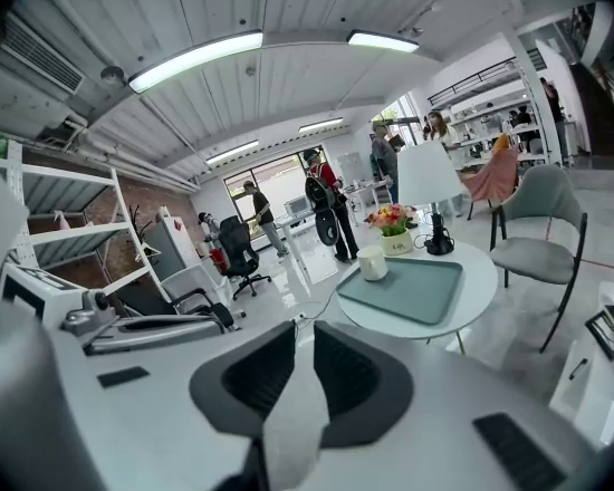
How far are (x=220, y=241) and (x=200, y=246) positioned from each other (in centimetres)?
137.0

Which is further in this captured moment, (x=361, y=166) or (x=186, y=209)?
(x=361, y=166)

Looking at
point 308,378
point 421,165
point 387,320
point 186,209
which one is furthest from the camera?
point 186,209

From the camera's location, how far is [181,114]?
171.3cm

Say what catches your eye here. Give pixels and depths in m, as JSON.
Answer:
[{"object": "cup", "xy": [373, 263], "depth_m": 0.486}]

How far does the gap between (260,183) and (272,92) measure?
2.716 m

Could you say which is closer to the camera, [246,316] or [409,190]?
[409,190]

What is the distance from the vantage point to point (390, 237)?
60.8 centimetres

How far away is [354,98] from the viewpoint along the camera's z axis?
3.145m

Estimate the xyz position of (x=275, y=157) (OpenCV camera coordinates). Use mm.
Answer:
(-930, -2592, 4562)

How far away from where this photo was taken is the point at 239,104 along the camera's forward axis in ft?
7.011

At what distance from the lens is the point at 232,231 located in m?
2.097

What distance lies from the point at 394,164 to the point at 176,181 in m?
4.294

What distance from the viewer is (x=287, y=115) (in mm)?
2955

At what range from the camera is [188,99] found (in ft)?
4.972

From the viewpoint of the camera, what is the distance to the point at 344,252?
7.341ft

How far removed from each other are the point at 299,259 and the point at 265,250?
2.227m

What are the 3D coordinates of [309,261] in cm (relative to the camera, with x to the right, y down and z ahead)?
(4.6, 26.1, 269.8)
